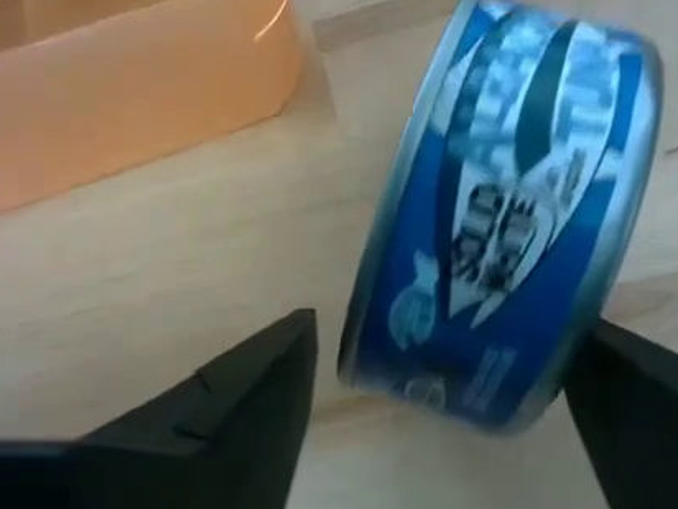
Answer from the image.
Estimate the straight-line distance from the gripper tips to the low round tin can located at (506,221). approximately 39 millimeters
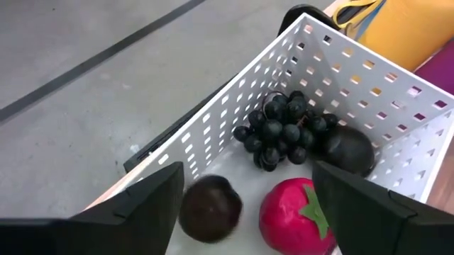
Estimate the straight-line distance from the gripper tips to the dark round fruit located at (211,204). approximately 93 millimeters
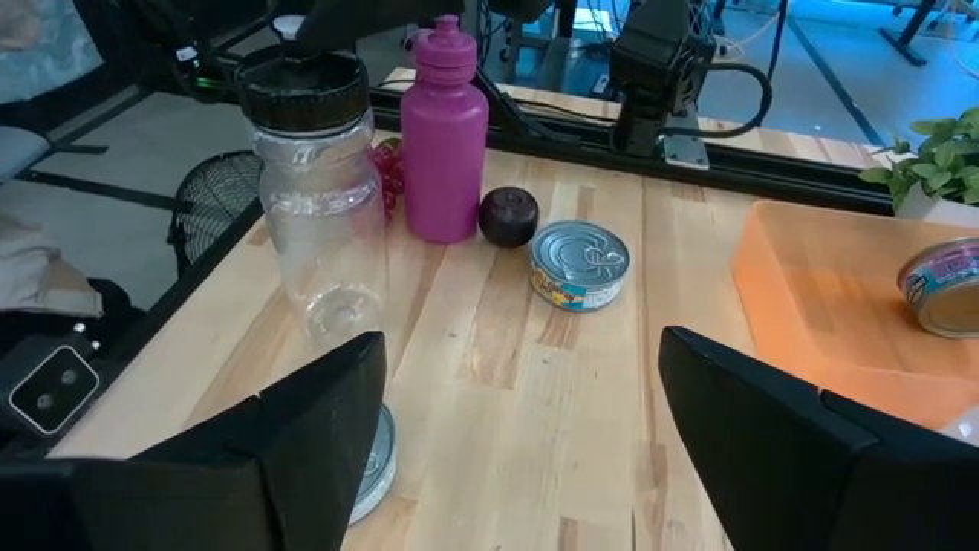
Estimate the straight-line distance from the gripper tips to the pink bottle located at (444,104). approximately 318 millimeters
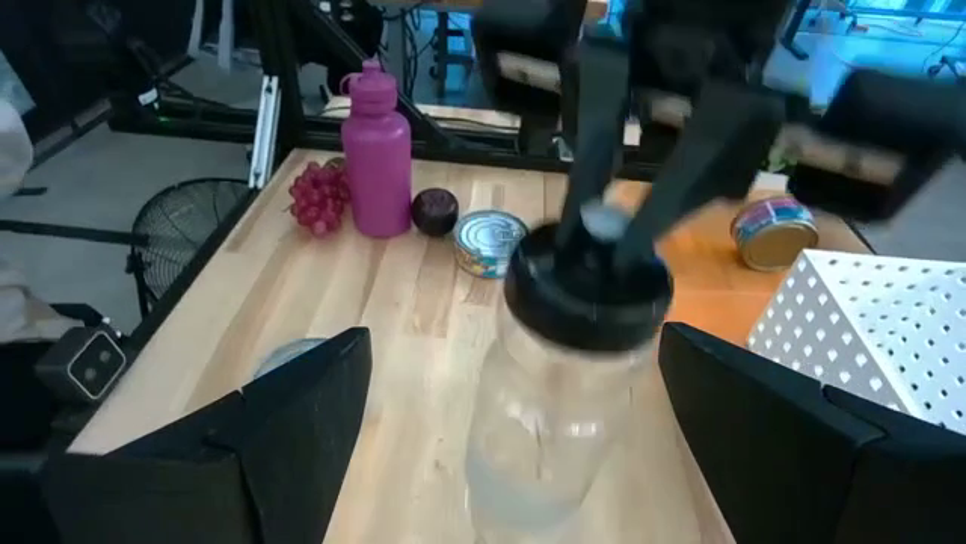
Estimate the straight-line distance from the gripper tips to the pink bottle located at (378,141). approximately 437 millimeters
